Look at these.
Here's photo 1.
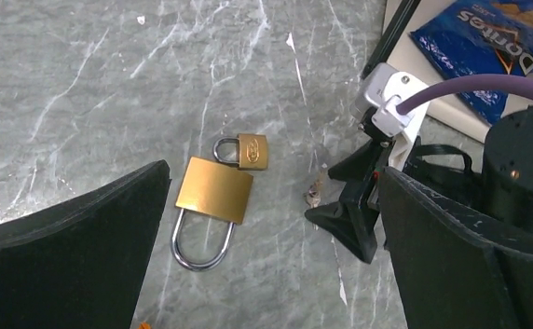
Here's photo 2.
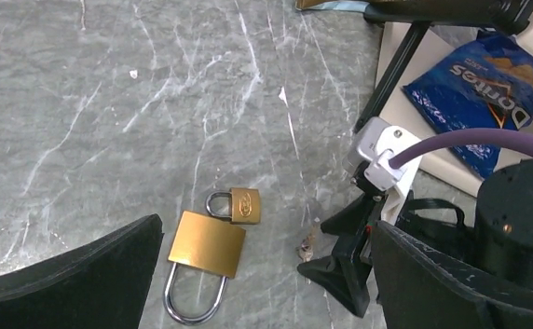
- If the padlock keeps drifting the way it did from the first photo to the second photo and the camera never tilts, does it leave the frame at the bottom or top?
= bottom
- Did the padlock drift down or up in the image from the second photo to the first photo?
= up
